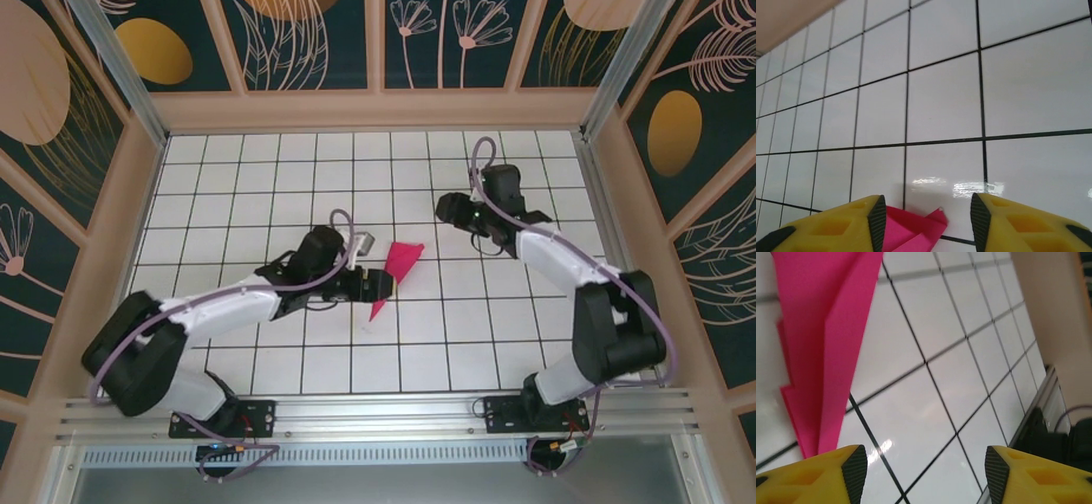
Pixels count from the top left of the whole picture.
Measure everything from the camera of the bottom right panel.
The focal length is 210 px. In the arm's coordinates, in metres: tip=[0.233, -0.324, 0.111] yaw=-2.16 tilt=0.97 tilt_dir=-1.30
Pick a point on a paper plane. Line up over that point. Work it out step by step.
Paper plane: at (823, 352)
Going straight down, the gripper lands at: (840, 441)
Offset right in the picture ~ -0.021 m
Offset up in the picture ~ 0.066 m
Picture right, in the arm's axes = (cos(yaw), sin(yaw)) = (cos(-2.16), sin(-2.16)) = (-0.556, -0.831)
Picture up, in the arm's axes = (-sin(yaw), cos(yaw)) = (0.831, -0.556)
Move = offset right * picture right + offset up * picture up = -0.021 * (-0.556, -0.831) + 0.066 * (0.831, -0.556) = (0.067, -0.019) m
New position = tip + move = (0.233, -0.324) + (0.067, -0.019) = (0.300, -0.343) m
Length of the move = sqrt(0.067**2 + (-0.019)**2) = 0.070 m
Lined up to begin with (within 0.02 m)? 0.070 >= 0.02, so no
